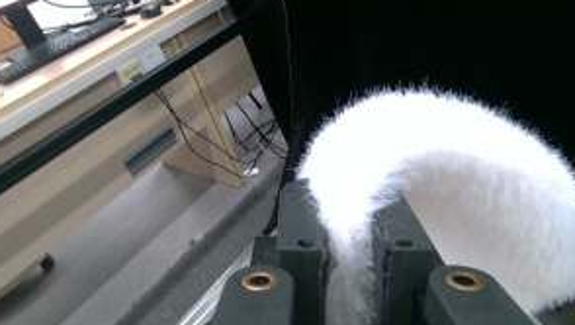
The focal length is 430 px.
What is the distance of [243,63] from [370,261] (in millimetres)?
1715

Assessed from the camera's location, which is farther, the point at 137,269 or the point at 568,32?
the point at 137,269

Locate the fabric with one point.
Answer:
(427, 181)

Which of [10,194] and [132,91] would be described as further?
[10,194]

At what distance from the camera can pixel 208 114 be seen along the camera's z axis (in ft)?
5.38

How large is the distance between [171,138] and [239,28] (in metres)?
0.49

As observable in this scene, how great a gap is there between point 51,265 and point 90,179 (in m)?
0.63

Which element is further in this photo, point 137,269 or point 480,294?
point 137,269

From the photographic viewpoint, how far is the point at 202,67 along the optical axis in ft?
5.20

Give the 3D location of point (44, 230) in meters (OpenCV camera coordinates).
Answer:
(-0.717, 0.200, 1.245)

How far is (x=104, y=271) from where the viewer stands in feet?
5.25

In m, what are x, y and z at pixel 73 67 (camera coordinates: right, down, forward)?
(-0.606, -0.267, 1.226)

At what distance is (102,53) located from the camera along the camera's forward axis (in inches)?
50.47

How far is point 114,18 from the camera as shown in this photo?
5.000 ft

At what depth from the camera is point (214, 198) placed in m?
1.78

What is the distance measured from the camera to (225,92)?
5.569ft

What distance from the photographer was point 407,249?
77mm

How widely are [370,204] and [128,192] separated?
2.05 metres
